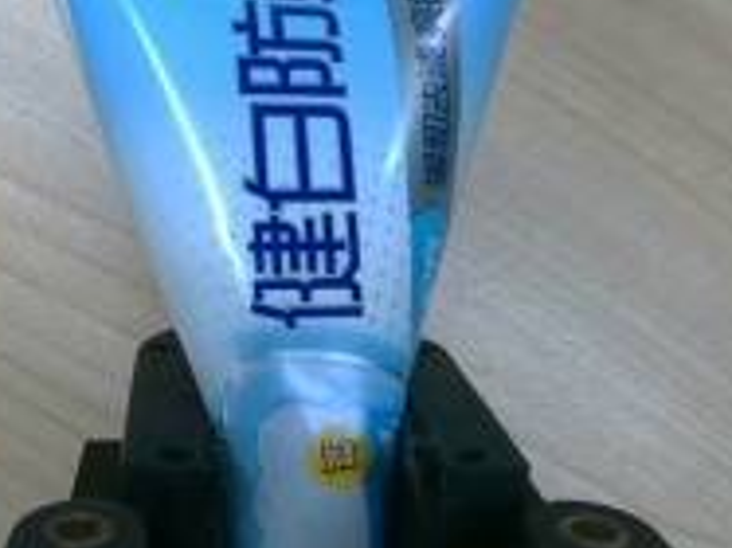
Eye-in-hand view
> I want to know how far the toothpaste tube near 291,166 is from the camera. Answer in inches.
about 3 in
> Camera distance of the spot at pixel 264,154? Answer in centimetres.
about 8 cm
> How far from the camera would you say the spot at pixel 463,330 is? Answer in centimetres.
about 15 cm
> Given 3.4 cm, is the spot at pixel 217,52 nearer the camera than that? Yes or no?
no
